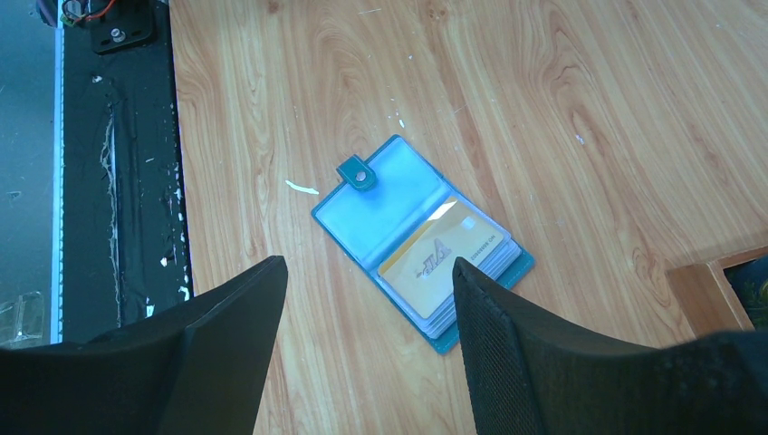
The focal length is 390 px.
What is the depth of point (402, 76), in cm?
36.6
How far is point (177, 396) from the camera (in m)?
0.07
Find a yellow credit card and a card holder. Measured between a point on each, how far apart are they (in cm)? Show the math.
Yellow credit card: at (456, 235), depth ≈ 29.9 cm
Card holder: at (377, 212), depth ≈ 31.8 cm
Offset across the image ≈ 6.4 cm
Depth offset = 31.8 - 29.9 = 1.9 cm
Total distance = √(offset across the image² + depth offset²) = √(6.4² + 1.9²) = 6.7 cm
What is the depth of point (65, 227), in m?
0.36
